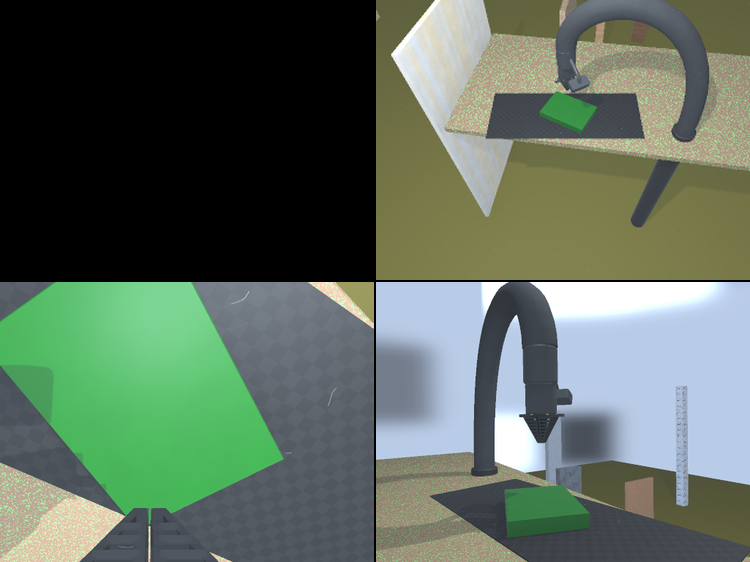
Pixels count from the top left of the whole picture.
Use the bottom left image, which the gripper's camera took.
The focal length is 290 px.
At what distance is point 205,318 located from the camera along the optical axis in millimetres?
188

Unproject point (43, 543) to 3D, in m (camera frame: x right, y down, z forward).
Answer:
(-0.149, 0.126, 0.293)

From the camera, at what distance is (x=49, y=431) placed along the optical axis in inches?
9.43

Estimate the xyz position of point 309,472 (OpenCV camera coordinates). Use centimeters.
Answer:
(11.2, 4.7, 28.4)

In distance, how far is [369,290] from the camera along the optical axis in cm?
113.2

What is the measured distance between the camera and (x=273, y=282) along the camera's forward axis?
0.687 feet

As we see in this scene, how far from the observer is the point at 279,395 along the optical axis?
0.25 m

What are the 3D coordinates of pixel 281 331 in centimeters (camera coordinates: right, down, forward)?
(7.1, -6.9, 22.5)

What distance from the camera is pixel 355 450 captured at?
27.8 cm

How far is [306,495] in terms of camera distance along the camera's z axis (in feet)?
0.97

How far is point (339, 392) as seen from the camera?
252 mm

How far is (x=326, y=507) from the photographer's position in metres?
0.30
